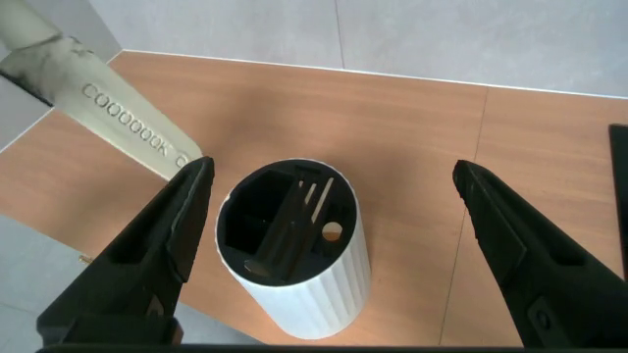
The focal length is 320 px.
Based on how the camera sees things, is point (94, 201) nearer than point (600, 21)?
No

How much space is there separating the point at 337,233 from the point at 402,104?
1.541 ft

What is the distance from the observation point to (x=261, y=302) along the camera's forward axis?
32.8 cm

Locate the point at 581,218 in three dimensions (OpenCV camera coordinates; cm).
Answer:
(40.3, 6.4, 47.2)

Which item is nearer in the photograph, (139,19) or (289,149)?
(289,149)

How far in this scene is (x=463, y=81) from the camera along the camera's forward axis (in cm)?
70.1

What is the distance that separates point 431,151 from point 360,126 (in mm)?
154

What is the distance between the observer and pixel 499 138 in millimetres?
589

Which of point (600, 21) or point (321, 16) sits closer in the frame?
point (600, 21)

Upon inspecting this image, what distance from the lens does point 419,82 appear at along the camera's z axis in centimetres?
72.1

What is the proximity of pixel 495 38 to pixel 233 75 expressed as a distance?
0.635 m

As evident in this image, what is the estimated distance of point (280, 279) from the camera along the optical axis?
0.931 ft

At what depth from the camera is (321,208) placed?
32.3 centimetres

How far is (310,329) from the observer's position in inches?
15.27

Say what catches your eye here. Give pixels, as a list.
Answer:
- blade (108, 103)

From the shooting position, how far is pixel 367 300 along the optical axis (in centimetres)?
45.4

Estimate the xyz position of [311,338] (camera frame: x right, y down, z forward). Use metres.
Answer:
(0.000, 0.218, 0.425)

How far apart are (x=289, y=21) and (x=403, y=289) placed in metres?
0.630
